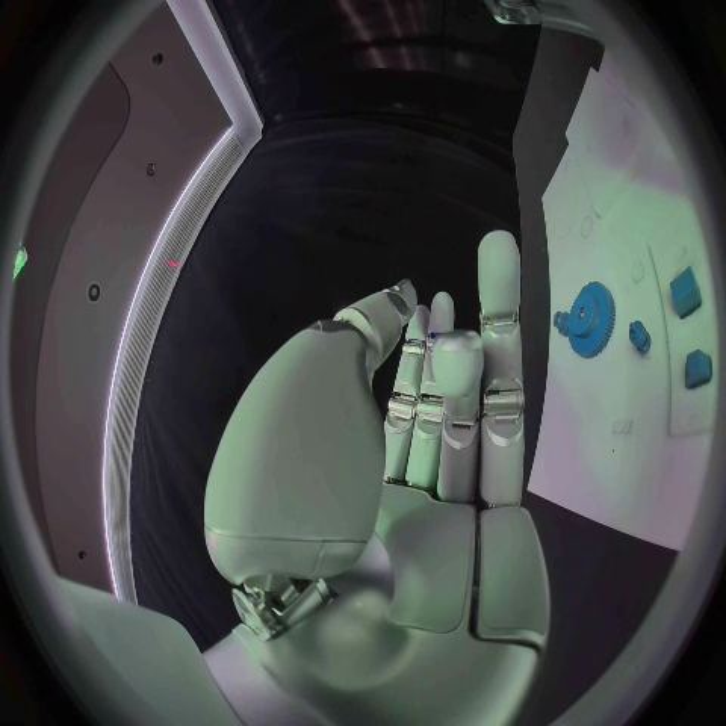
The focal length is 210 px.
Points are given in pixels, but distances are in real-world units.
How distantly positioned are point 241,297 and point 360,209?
53.0cm

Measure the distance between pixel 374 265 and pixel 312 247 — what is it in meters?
0.24

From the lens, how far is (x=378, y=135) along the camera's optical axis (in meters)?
0.73

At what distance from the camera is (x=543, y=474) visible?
174 mm

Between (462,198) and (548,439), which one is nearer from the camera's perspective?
(548,439)

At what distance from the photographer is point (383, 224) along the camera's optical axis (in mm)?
637

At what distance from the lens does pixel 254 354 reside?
653 millimetres

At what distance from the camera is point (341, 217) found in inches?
26.67

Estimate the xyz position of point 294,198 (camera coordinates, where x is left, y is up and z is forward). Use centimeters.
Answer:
(31.1, 57.1, 74.9)

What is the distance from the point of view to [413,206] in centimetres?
62.9

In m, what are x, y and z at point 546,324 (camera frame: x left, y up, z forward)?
(-0.262, 0.047, 0.230)

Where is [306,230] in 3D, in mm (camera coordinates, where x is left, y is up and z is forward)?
(227, 405, 699)

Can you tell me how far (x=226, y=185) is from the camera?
906 millimetres

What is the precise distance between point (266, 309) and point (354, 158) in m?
0.64

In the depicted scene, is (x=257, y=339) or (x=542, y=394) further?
(x=257, y=339)

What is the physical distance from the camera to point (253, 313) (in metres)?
0.68

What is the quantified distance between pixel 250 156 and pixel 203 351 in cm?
103.7

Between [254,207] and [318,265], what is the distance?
51.8cm

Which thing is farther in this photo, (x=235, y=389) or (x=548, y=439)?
(x=235, y=389)

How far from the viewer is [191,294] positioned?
0.79m

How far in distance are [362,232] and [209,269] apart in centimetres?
75.6
